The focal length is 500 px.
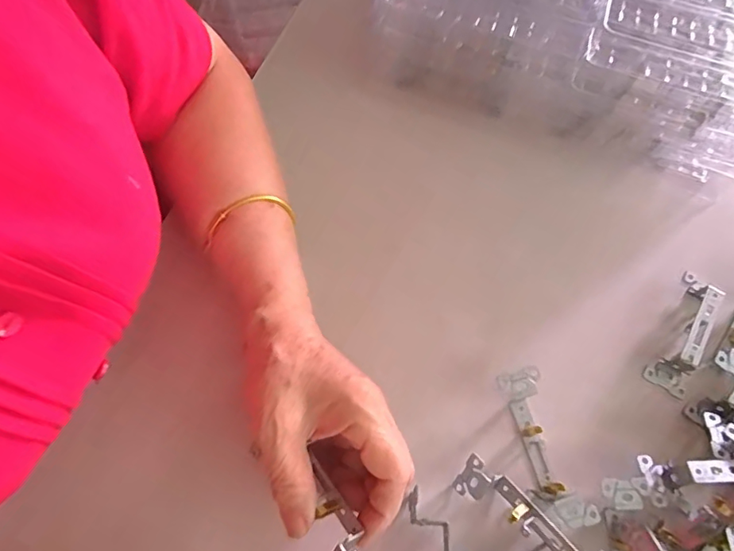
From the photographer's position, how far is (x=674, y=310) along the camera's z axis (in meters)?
0.401

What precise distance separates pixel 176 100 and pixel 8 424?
20.6cm

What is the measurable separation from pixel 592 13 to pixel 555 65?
2.23 inches

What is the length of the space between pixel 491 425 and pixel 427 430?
4.6 cm

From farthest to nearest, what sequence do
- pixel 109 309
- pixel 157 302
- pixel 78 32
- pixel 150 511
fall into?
pixel 157 302 > pixel 150 511 > pixel 109 309 > pixel 78 32

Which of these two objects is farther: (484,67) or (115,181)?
(484,67)

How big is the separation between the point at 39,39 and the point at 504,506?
14.65 inches

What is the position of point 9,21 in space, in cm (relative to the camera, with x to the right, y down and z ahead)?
(-14.5, -10.3, 20.3)

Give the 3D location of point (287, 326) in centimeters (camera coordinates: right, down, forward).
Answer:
(-5.0, 3.2, 31.4)

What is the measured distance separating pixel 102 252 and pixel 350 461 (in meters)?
0.194

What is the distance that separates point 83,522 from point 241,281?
18.4cm

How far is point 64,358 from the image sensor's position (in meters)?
0.255

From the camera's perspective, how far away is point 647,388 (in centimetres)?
37.9

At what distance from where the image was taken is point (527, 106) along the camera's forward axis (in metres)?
0.433

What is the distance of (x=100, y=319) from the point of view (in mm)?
266

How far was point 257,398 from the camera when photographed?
0.295m

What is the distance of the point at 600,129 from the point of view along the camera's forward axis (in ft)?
1.439

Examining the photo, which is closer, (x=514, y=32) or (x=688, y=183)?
(x=514, y=32)

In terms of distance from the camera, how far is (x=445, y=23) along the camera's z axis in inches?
15.48

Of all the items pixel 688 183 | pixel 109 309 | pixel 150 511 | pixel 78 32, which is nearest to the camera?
pixel 78 32

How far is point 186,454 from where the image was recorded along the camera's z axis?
1.159 ft

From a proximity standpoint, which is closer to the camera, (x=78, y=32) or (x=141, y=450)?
(x=78, y=32)

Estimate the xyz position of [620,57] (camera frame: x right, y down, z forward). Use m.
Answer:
(0.205, -0.176, 0.393)
